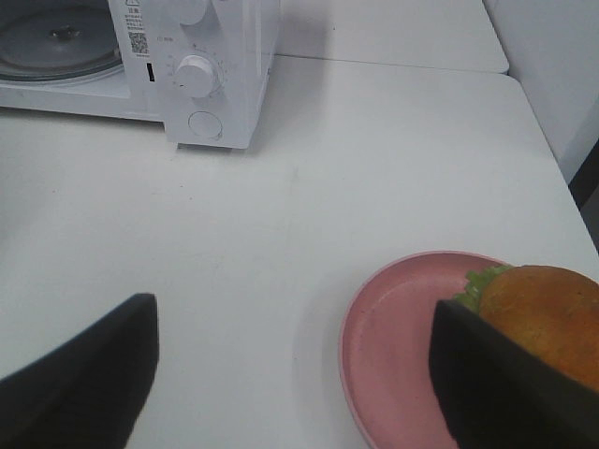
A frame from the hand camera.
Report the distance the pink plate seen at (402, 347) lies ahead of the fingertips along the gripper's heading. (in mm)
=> Approx. 207 millimeters
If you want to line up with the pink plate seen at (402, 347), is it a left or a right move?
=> Right
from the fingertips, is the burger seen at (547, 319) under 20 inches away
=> Yes
